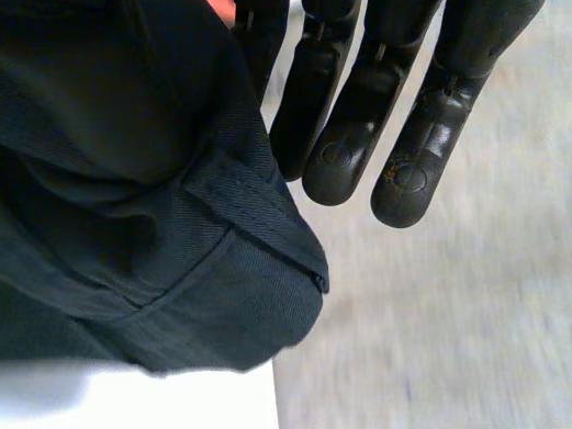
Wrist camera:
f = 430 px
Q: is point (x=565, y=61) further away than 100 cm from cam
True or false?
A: False.
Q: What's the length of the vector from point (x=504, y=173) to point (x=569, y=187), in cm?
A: Roughly 7.3 cm.
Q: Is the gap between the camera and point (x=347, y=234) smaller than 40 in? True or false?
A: True.
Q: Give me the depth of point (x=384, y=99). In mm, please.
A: Roughly 133 mm.
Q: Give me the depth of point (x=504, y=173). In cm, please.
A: Roughly 57.4 cm.
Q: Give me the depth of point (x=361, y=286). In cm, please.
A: Roughly 58.3 cm.
